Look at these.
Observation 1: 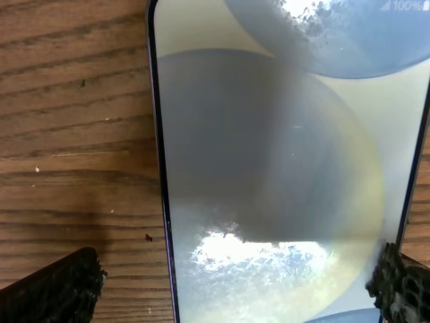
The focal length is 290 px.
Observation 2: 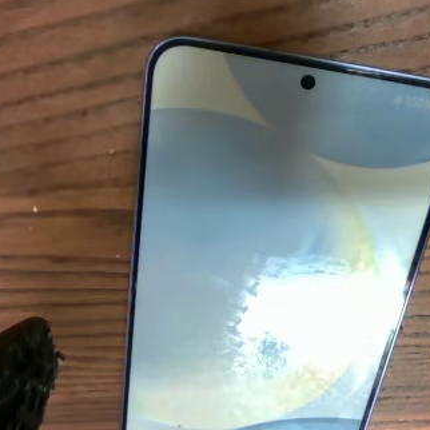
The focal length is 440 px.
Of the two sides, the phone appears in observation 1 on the right.
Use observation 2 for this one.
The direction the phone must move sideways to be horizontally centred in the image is left.
